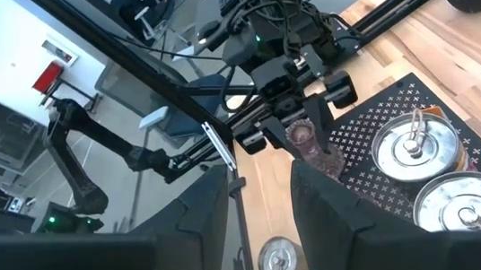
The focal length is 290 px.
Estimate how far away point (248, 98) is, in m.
0.76
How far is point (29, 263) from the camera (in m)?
0.04
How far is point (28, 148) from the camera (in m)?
5.35
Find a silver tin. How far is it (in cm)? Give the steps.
Pixel: (416, 162)
Edge pixels: (383, 172), (452, 127)
Size in the image = √((452 - 383)² + (172 - 127)²) = 82 px
Actual size ≈ 7.4 cm
Distance = focal length · actual size / size in the image = 290 · 7.4 / 82 = 26.2 cm
